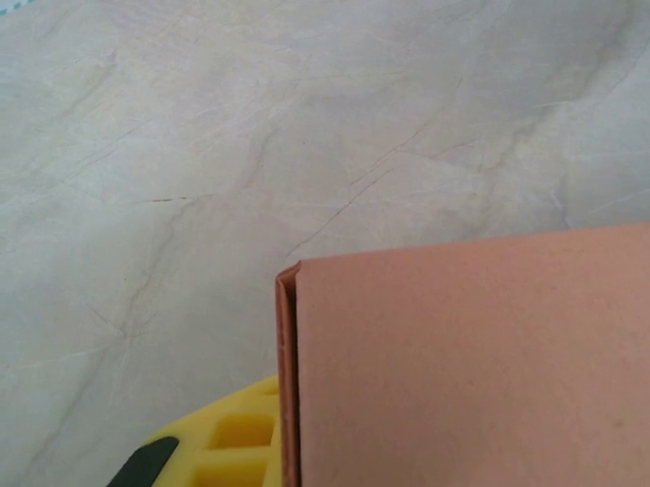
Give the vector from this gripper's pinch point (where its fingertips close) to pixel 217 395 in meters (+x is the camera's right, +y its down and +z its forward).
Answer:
(-0.039, 0.021, 0.056)

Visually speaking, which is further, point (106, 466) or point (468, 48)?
point (468, 48)

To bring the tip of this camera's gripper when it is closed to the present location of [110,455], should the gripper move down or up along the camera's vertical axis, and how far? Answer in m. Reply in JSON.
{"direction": "down", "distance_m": 0.041}

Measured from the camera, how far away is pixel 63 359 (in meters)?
0.163

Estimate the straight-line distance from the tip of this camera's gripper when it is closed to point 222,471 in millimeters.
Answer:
39

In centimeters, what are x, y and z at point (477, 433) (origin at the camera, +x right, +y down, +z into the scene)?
(1.6, 1.9, 4.0)

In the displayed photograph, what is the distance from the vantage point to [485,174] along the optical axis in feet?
0.592

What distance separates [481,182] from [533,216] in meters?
0.026

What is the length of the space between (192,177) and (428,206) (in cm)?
11.7

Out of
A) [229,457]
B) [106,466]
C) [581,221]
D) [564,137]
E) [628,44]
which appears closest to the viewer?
[229,457]

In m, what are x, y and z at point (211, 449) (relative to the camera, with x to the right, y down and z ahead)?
(-0.016, 0.031, 0.059)

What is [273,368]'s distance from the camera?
15.1 centimetres

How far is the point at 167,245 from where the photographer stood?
0.184 metres

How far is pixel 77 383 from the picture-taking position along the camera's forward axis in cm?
15.8

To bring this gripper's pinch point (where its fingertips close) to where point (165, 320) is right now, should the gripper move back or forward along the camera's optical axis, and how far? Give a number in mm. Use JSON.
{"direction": "forward", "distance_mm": 73}

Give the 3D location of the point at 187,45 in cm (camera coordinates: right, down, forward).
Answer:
(-8.6, -13.1, 25.9)

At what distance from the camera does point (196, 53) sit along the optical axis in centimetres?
25.3

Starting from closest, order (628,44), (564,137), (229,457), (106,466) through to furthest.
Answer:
(229,457)
(106,466)
(564,137)
(628,44)

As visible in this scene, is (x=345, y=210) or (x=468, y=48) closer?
(x=345, y=210)

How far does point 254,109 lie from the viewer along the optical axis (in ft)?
0.726

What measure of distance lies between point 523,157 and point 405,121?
5.8cm

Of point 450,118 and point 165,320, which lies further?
point 450,118

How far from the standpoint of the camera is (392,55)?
0.228 meters

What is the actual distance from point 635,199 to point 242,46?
227 millimetres

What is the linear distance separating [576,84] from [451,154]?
0.078 meters

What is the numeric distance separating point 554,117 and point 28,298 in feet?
0.858

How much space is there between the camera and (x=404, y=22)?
0.241 metres
